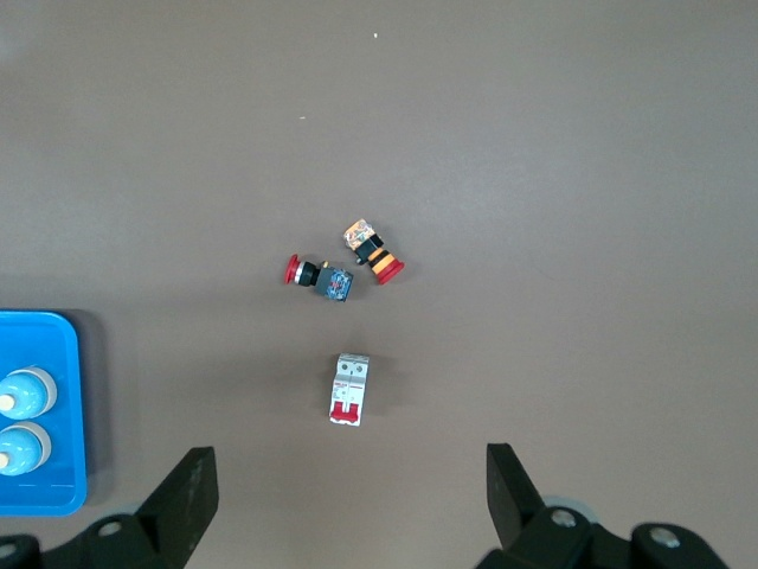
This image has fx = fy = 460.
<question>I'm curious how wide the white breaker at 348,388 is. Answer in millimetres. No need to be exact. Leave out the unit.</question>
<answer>36</answer>
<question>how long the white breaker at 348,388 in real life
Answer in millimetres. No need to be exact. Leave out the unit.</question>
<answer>78</answer>
